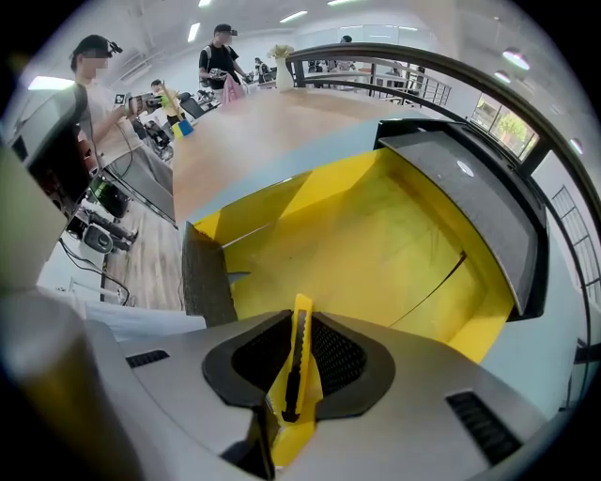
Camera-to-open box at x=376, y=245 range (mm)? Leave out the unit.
123

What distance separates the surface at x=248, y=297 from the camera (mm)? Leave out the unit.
118

